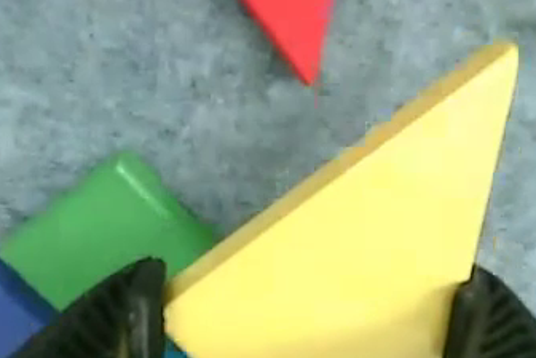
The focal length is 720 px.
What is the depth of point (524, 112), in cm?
13.7
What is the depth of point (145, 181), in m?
0.137
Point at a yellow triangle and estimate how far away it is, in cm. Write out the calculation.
Location: (313, 314)
Edges: (228, 238), (452, 290)
Apparent size = √((452 − 228)² + (290 − 238)²) = 230 px
Actual size ≈ 3.9 cm
Distance = focal length × actual size / apparent size = 720 × 3.9 / 230 = 12.2 cm
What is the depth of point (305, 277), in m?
0.118
